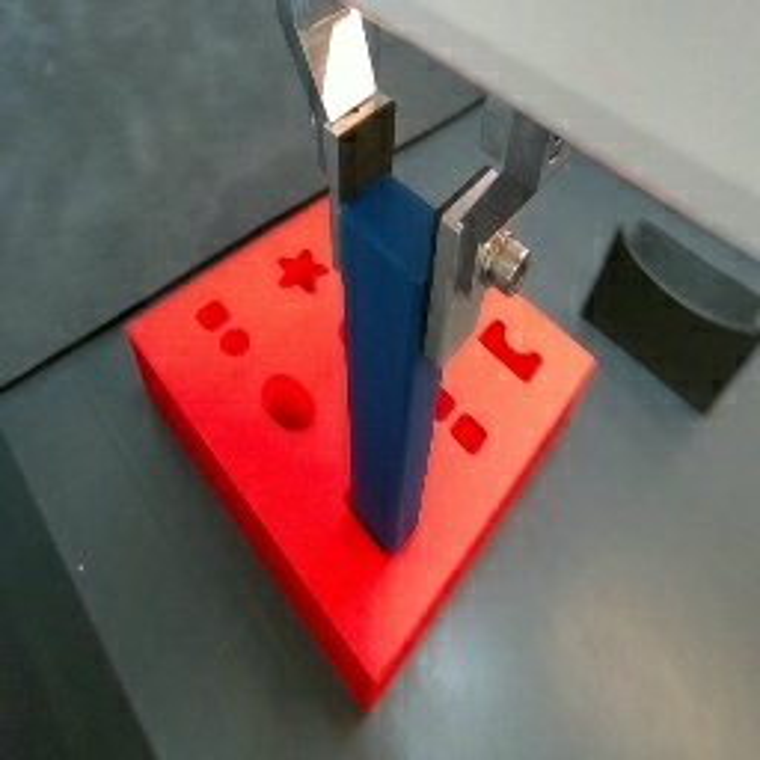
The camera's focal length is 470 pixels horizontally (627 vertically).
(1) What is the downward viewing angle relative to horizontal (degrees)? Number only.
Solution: 49
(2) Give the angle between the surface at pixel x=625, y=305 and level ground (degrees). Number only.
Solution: 89
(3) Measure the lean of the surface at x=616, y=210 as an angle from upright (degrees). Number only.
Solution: 90
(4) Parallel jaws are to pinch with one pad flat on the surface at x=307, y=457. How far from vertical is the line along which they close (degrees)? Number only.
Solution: 0
